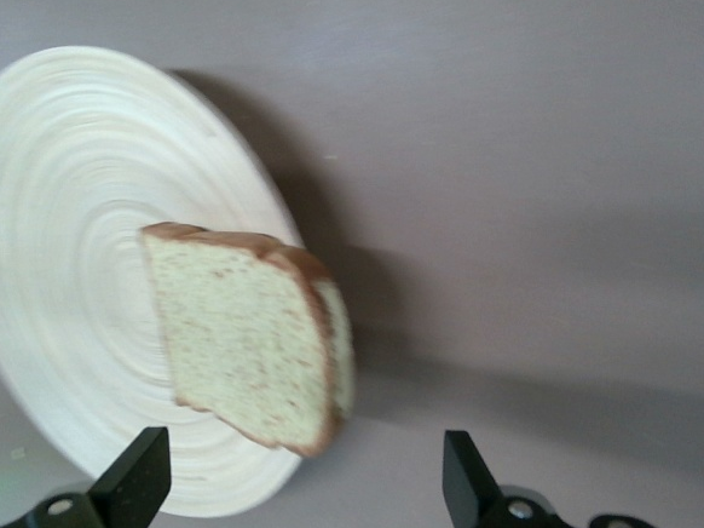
[request] What's the distance from my viewpoint to the plate at (x=61, y=219)?
[reply] approximately 29.5cm
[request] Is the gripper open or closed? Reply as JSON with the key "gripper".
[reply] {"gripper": "open"}
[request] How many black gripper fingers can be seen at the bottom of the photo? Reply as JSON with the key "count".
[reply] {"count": 2}
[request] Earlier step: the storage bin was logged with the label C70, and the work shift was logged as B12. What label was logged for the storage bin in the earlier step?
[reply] The storage bin was logged with the label C70.
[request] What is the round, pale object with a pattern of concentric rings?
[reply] A plate
